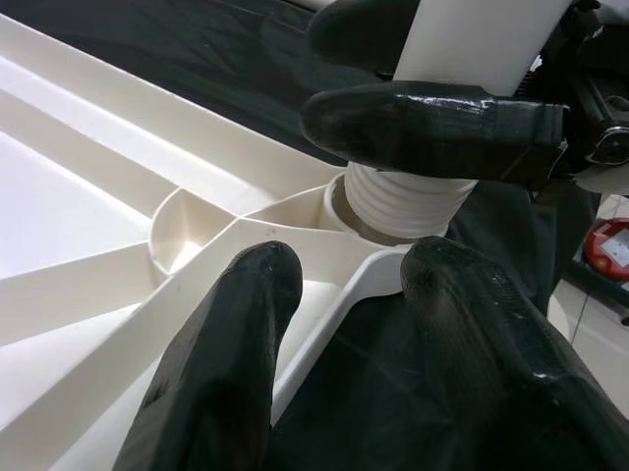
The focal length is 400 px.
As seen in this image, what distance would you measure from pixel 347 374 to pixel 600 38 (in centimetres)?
13.4

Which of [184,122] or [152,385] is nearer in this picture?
[152,385]

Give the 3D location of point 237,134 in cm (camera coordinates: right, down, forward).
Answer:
(-4.6, -5.8, 23.1)

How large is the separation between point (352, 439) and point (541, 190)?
4.10 inches

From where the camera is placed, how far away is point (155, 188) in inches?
7.95

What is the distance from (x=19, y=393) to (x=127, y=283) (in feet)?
0.159

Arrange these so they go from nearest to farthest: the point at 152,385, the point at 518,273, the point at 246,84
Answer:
1. the point at 152,385
2. the point at 518,273
3. the point at 246,84

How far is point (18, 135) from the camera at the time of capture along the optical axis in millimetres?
235

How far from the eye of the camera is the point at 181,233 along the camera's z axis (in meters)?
0.187

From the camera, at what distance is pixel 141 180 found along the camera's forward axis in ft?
0.672

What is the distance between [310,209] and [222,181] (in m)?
0.068

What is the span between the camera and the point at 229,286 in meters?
0.073

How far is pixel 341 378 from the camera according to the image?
0.522 feet

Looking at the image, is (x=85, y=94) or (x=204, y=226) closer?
(x=204, y=226)

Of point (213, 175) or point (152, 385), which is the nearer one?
point (152, 385)

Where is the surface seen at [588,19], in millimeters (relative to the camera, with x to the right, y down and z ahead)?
(64, -52, 95)

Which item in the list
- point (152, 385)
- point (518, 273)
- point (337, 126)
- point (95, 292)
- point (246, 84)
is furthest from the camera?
point (246, 84)

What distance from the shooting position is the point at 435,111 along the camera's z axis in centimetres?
9.4

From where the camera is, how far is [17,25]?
0.984 feet

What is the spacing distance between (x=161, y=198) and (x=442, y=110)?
0.496 ft

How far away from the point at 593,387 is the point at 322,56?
0.465ft

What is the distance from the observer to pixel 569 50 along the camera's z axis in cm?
10.0

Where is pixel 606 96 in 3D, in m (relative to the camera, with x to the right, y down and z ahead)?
(0.070, -0.034, 0.097)
